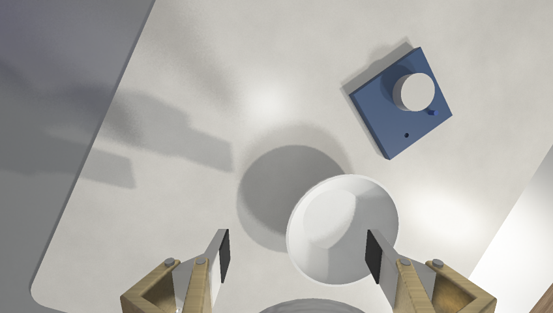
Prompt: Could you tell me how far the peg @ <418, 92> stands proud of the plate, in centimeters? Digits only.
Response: 1.1

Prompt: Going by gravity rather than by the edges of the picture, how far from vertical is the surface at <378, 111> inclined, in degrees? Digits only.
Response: 90

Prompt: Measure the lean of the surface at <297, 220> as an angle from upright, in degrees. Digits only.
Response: 43

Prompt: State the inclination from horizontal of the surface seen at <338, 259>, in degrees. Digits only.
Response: 46

